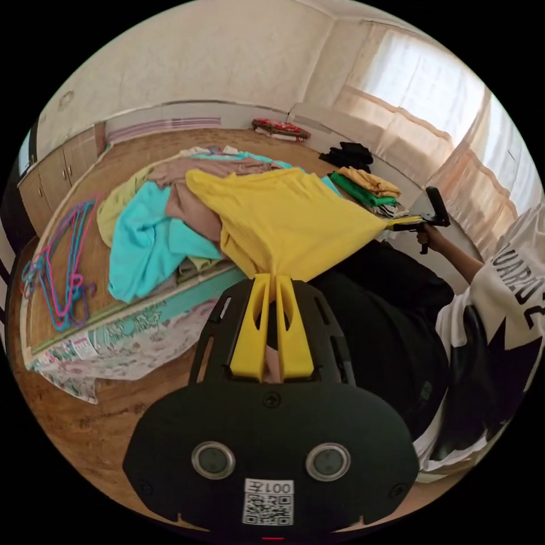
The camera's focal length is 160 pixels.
The range from the camera to the spot at 238,371 is 6.1 centimetres.
The depth of the spot at 321,165 minus the depth of the spot at 356,343 comes out to 90.0 centimetres.
The spot at 330,168 lies at roughly 109.2 centimetres from the camera.
